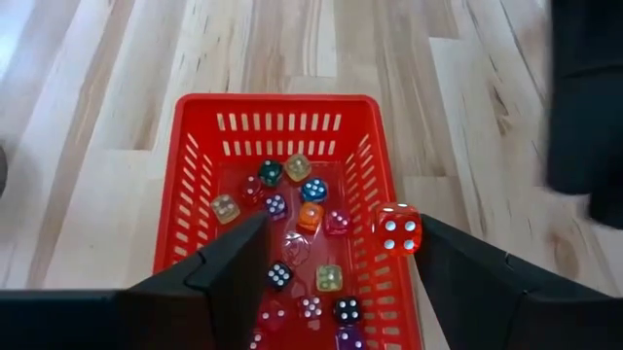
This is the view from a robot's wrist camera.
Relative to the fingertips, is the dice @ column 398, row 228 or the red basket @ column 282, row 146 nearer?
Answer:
the dice
